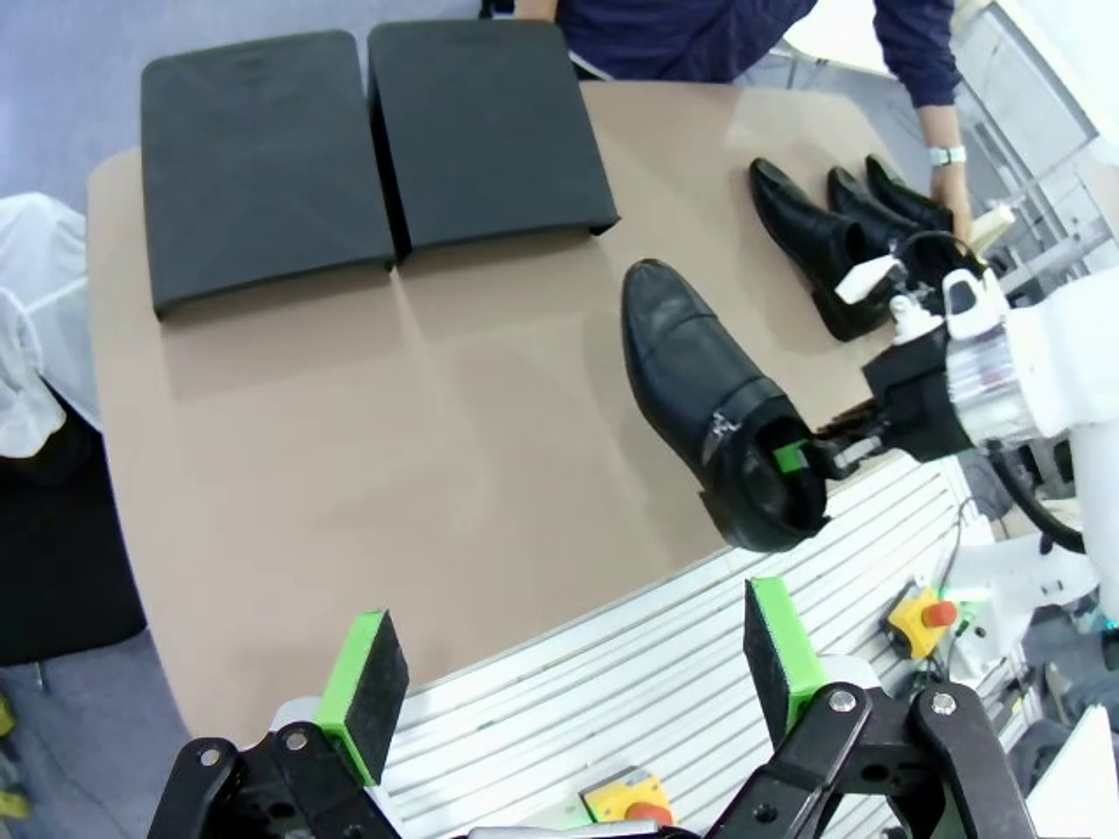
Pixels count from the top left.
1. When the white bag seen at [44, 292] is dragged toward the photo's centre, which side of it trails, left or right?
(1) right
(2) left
(2)
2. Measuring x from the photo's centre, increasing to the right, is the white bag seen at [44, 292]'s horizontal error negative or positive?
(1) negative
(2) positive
(1)
